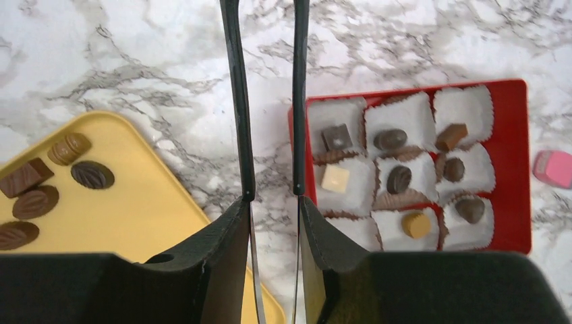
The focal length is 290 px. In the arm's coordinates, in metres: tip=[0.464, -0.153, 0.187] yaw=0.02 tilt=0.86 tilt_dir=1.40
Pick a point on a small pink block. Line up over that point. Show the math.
Small pink block: at (556, 169)
Spot straight below the gripper: (246, 178)
Error right in the image ≈ 0.400 m
Error up in the image ≈ 0.007 m
Image right, in the arm's axes = (cos(yaw), sin(yaw)) = (cos(0.02), sin(0.02)) = (1.000, 0.020)
Image up, in the arm's axes = (-sin(yaw), cos(yaw)) = (-0.020, 1.000)
Move = error right × image right + error up × image up = 0.400 × (1.000, 0.020) + 0.007 × (-0.020, 1.000) = (0.400, 0.015) m
Target = tip + move = (0.464, -0.153) + (0.400, 0.015) = (0.864, -0.138) m
Distance to move = √(0.400² + 0.015²) = 0.400 m
Lined up before the move (within 0.02 m)? 0.400 ≥ 0.02, so no
